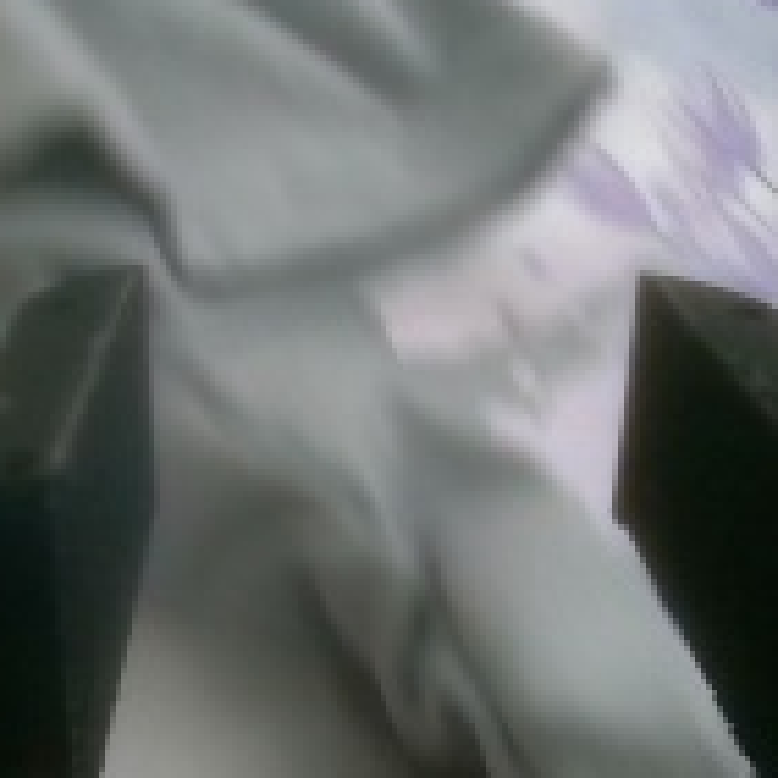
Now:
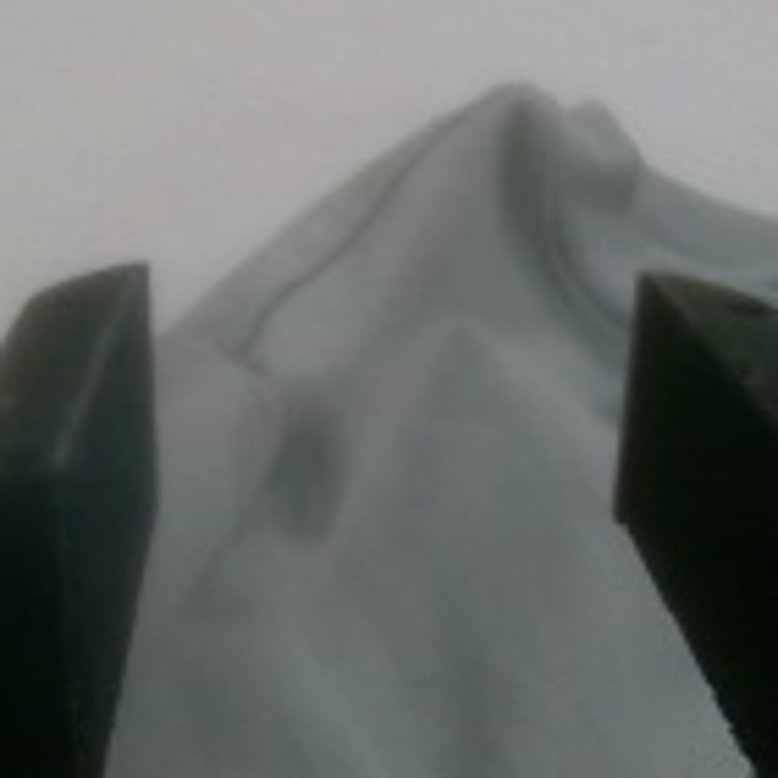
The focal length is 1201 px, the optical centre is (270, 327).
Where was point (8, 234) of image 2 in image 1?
out of view
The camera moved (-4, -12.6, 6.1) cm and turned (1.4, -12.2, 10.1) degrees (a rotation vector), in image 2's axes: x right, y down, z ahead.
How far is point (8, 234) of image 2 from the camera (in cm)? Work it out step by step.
In image 1: out of view, so can't triangulate
Estimated depth ≈ 22.0 cm
